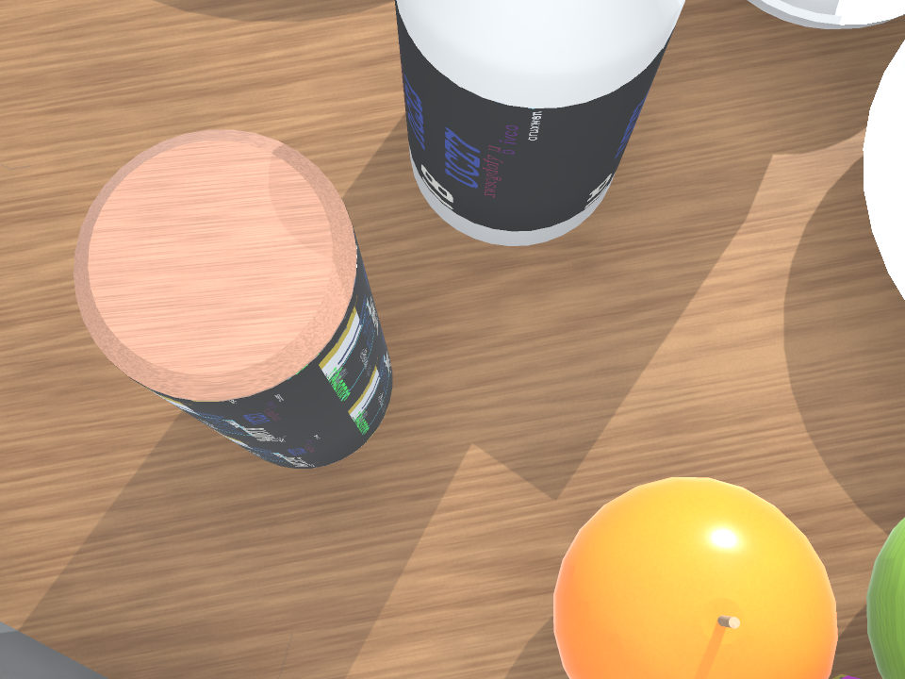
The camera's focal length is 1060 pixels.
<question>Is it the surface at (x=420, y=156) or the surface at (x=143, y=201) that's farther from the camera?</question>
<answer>the surface at (x=420, y=156)</answer>
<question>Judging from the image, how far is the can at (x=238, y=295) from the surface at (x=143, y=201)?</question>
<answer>26 mm</answer>
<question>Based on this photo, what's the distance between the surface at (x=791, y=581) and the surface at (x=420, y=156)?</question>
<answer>152 mm</answer>
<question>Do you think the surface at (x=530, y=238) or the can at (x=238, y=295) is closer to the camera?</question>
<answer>the can at (x=238, y=295)</answer>
